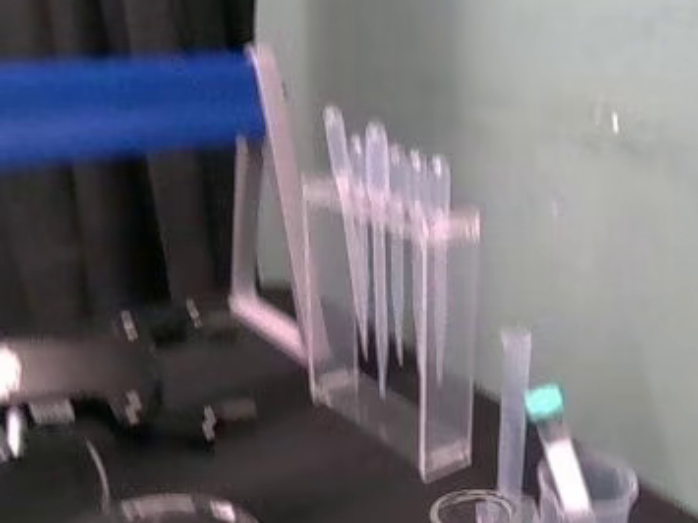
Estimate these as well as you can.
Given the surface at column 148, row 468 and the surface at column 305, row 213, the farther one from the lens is the surface at column 305, row 213.
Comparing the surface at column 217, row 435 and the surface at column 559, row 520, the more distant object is the surface at column 217, row 435.
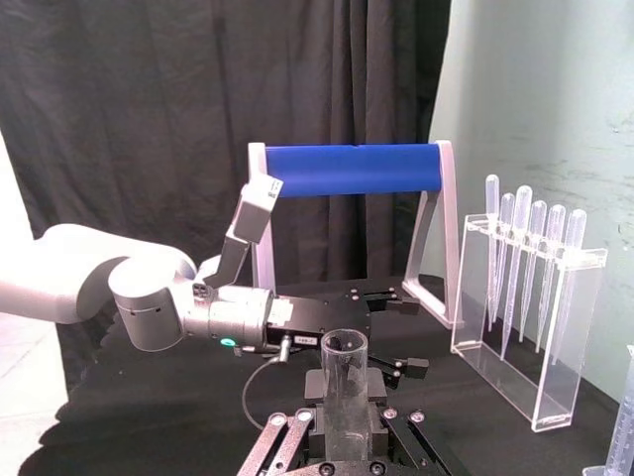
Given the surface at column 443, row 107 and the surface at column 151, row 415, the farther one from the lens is the surface at column 443, row 107.
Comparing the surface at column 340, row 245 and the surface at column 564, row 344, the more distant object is the surface at column 340, row 245.
